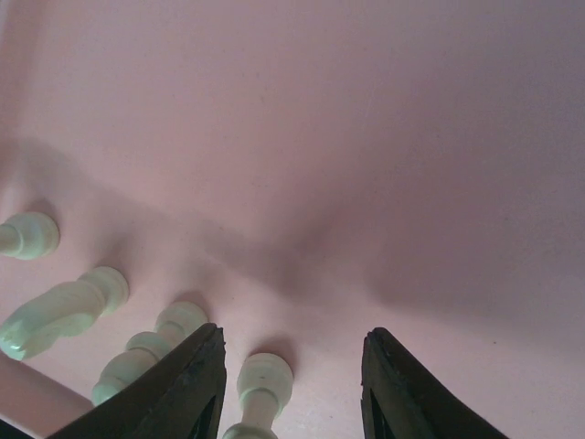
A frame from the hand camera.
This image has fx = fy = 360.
Prompt: How far would my fingertips travel in a straight line to get to the small cream pawn located at column 265, row 380?
Response: 22 mm away.

